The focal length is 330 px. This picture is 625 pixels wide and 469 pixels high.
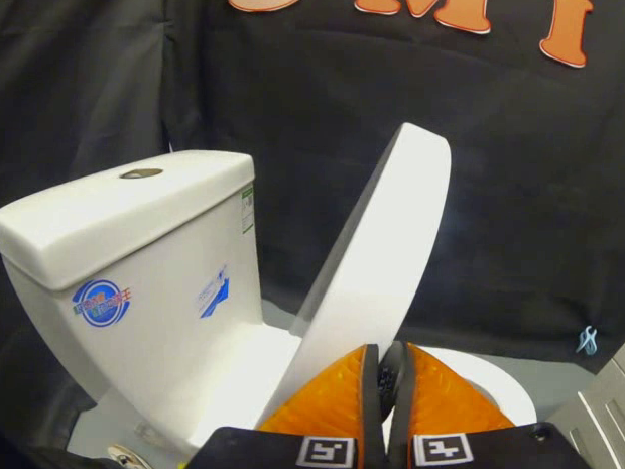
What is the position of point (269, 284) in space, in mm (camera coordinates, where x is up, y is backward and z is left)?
(-225, -1277, 173)

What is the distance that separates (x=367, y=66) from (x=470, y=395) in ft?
3.10

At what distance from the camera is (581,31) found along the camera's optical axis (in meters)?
0.56

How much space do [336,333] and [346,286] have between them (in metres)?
0.03

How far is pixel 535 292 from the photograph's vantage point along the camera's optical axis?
3.144ft

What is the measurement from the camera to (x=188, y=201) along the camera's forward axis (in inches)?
12.16

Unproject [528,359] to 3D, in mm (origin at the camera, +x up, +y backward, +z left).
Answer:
(-607, -1035, -833)

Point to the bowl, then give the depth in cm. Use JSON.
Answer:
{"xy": [502, 386], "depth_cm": 42.5}

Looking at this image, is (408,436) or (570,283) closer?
(408,436)

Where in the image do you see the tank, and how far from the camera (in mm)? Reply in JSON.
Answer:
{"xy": [134, 264], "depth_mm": 246}

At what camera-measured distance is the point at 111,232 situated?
211 millimetres

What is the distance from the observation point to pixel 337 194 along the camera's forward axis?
1.01m

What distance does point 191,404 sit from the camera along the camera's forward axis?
0.34 metres

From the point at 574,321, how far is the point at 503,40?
3.934 feet

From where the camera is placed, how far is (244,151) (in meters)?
1.04

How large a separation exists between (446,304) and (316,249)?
1.661 feet

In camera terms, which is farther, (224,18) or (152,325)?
(224,18)

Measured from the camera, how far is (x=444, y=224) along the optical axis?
95.0cm

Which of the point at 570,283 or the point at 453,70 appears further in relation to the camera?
the point at 570,283
